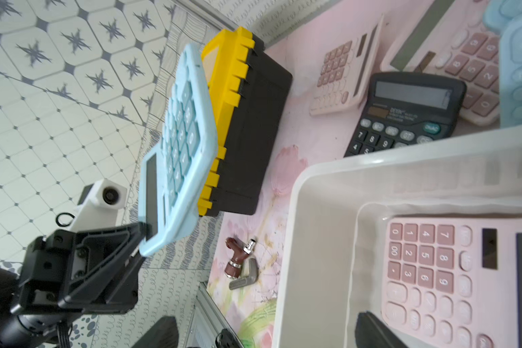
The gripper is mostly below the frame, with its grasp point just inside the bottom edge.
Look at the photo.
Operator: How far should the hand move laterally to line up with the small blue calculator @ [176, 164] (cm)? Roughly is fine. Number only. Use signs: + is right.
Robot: -7
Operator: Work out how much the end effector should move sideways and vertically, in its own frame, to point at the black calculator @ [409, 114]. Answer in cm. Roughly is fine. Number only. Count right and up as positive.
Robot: (18, 5)
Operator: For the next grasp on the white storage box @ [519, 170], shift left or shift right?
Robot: right
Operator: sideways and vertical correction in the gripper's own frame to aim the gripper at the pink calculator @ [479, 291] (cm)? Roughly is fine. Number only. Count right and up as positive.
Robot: (19, -7)
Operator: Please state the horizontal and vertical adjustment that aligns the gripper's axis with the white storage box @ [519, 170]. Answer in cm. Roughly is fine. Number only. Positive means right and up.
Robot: (16, 4)
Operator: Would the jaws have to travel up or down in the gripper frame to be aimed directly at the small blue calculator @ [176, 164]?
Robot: up
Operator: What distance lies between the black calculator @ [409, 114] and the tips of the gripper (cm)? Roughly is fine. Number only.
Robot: 29
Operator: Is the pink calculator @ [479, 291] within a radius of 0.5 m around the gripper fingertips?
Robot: yes
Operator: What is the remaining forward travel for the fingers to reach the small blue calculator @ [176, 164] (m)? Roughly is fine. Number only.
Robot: 0.11
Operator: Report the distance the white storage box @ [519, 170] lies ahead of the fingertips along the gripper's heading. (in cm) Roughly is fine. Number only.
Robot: 7
